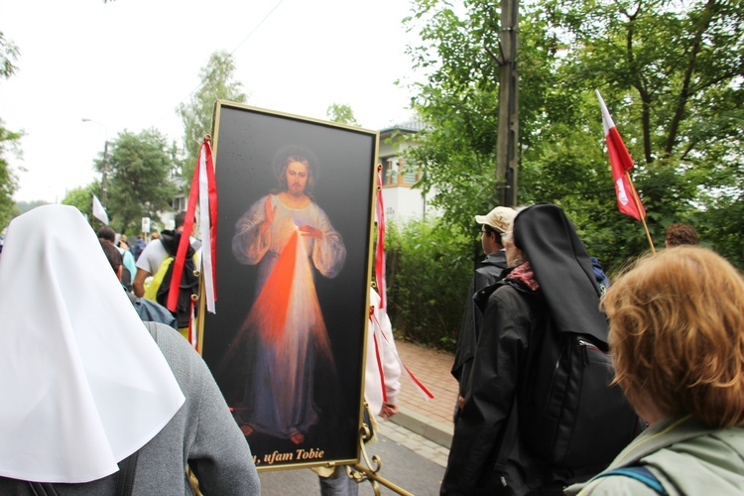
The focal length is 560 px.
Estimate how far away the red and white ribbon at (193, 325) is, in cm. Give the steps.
Opposite edges: (193, 294), (193, 347)
Physical size ≈ 28.2 cm
Size in pixels = 347 − 294 = 53 px
Distance from the camera = focal length × physical size / size in pixels = 560 × 28.2 / 53 = 298.0 cm
